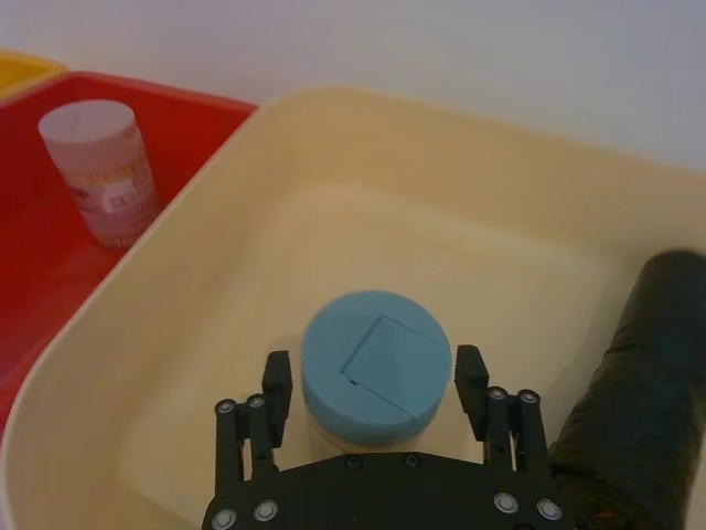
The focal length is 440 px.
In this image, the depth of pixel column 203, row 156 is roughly 31.9 centimetres.
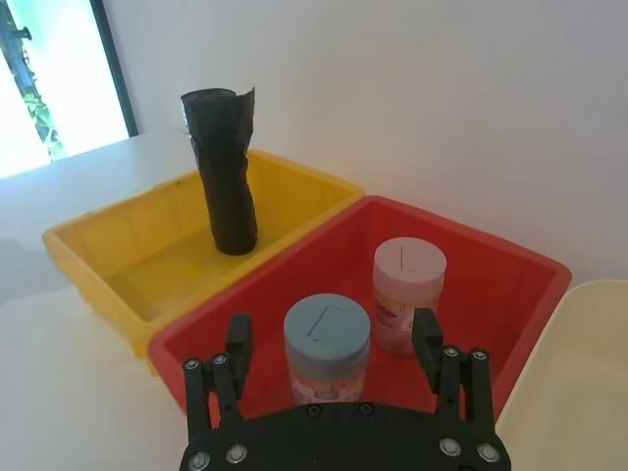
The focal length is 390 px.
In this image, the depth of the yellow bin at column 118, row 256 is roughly 37.6 centimetres.
